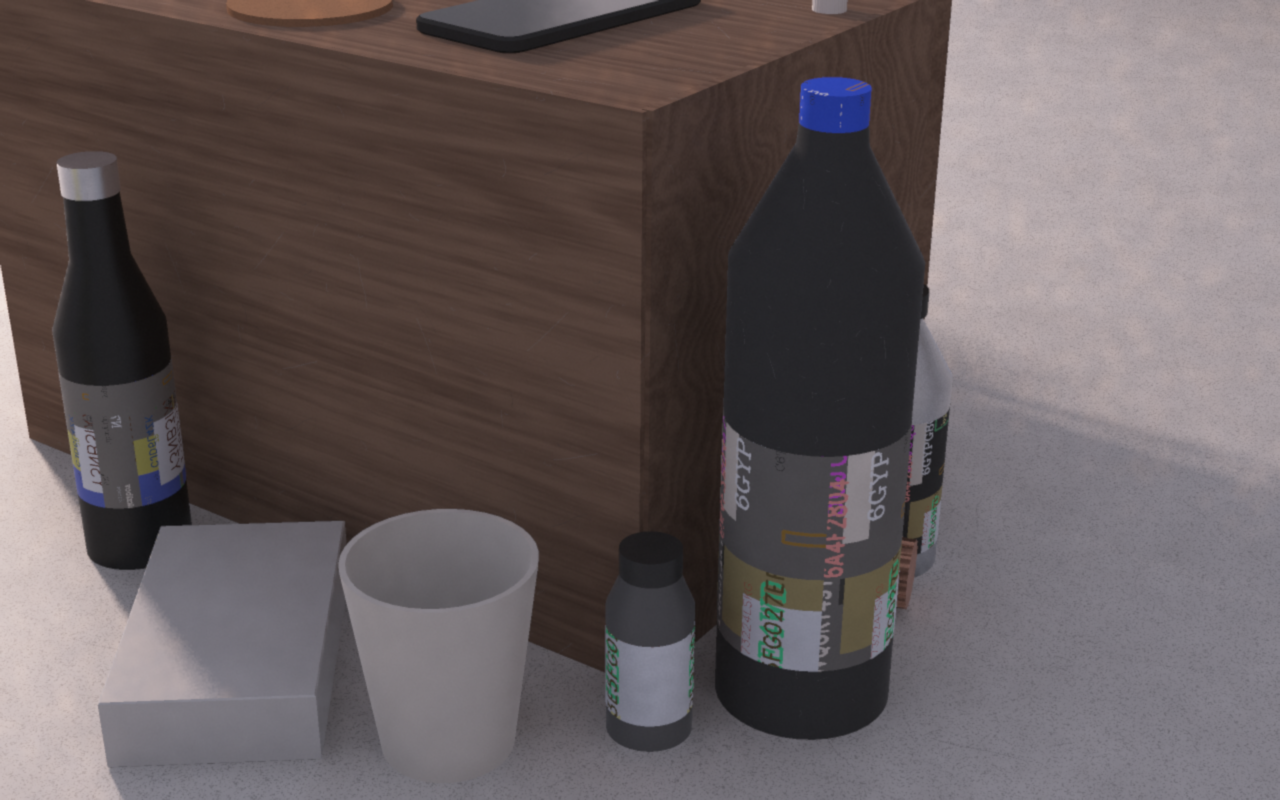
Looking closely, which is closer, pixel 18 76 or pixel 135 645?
pixel 135 645

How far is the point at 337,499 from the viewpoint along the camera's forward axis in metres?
0.952

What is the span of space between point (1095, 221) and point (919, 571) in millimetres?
634

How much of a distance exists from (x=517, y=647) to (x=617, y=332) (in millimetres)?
151

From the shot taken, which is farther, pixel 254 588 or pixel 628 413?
pixel 254 588

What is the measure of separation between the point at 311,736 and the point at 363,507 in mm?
168

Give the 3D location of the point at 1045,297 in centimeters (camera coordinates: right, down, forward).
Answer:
(31.7, -8.0, 133.7)

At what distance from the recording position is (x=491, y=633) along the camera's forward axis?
75.8 centimetres

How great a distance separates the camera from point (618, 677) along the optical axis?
80.8cm

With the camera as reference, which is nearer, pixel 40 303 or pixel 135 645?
pixel 135 645

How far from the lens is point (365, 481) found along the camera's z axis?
93.2 centimetres

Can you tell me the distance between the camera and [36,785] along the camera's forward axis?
79.4 cm

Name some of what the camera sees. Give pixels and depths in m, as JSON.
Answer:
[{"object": "bottle", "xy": [816, 431], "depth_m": 0.756}]

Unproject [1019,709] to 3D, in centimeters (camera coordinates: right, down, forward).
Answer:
(18.9, 15.4, 85.3)

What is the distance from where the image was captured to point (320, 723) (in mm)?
811

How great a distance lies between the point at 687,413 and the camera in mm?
833

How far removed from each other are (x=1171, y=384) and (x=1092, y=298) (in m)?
0.157

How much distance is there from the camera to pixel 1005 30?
6.931 ft
